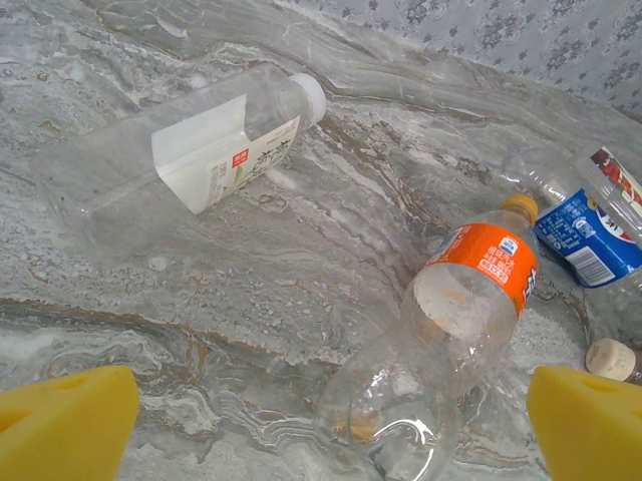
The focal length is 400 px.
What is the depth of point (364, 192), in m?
0.335
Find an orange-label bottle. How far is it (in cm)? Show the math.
Position in the image: (487, 248)
Edges: (447, 236), (534, 285)
Apparent size = sqrt((534 - 447)**2 + (285 - 236)**2) = 100 px
Actual size ~ 6.5 cm
Distance from the camera = focal length * actual size / apparent size = 400 * 6.5 / 100 = 26.0 cm
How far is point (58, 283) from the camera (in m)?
0.221
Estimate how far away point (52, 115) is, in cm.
27.1
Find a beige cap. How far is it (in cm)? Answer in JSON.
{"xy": [609, 358], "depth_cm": 30.2}
